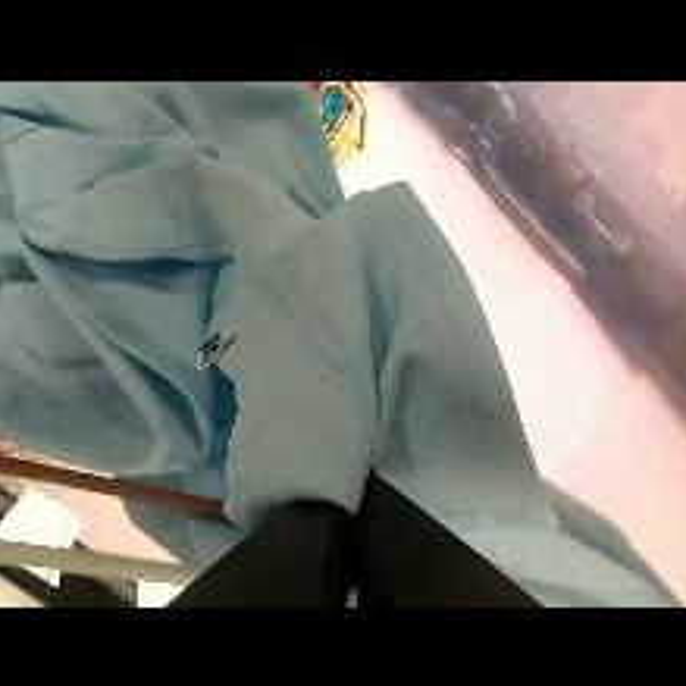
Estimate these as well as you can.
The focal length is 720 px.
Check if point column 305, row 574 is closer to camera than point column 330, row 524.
Yes.

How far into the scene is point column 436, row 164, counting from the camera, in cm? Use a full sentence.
The photo places point column 436, row 164 at a depth of 53.7 cm.

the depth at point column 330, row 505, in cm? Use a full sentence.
Measured from the camera, point column 330, row 505 is 14.1 cm away.

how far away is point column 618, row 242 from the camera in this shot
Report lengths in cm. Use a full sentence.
The estimated depth of point column 618, row 242 from the camera is 58.9 cm.

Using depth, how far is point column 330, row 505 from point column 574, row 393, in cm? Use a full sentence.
Taking depth into account, point column 330, row 505 and point column 574, row 393 are 49.1 cm apart.

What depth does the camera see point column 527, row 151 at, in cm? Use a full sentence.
Seen from the camera, point column 527, row 151 lies at a depth of 55.9 cm.

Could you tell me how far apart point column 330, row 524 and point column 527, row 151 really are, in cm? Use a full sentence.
The segment joining point column 330, row 524 and point column 527, row 151 has a length of 48.1 cm.

